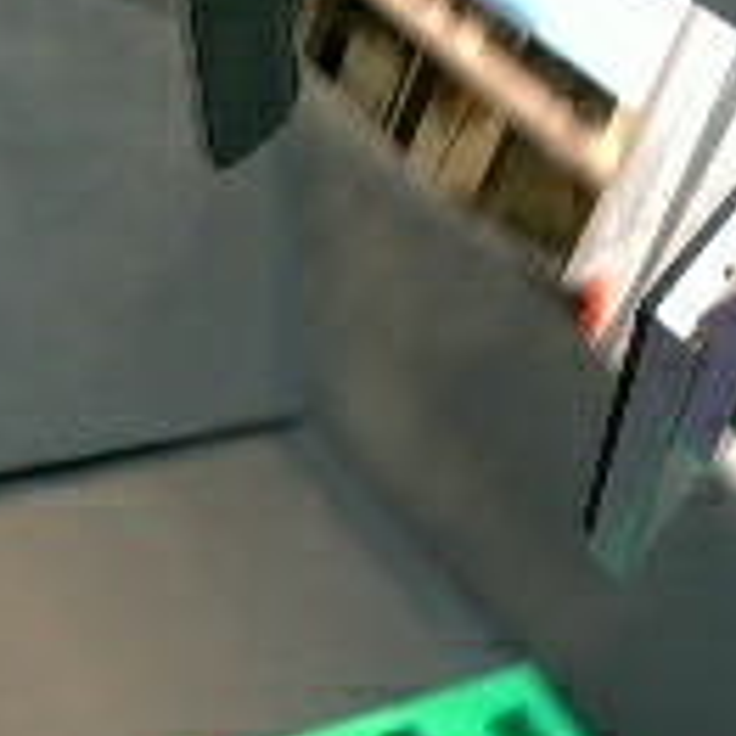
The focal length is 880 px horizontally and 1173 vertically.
What is the depth value of the spot at (25, 188)?
[A] 6 centimetres [B] 46 centimetres [C] 12 centimetres [D] 23 centimetres
B
Quick one: the spot at (542, 480) or the spot at (306, 306), which is farther out from the camera?
[A] the spot at (542, 480) [B] the spot at (306, 306)
B
Straight-line distance, the spot at (362, 530) to the spot at (603, 626)?
[A] 33 centimetres [B] 16 centimetres [C] 7 centimetres
B
Tell me the depth offset from the spot at (603, 626) to the spot at (356, 334).
[A] 5 centimetres [B] 9 centimetres [C] 3 centimetres [D] 2 centimetres
B
What's the depth to the spot at (362, 530)?
[A] 97 centimetres [B] 168 centimetres [C] 56 centimetres
C
Please verify whether the lens is less than 100 centimetres from the spot at (188, 132).
[A] No [B] Yes
B
For the log: distance between the spot at (542, 480) and the spot at (25, 188)?
[A] 66 centimetres [B] 32 centimetres
B
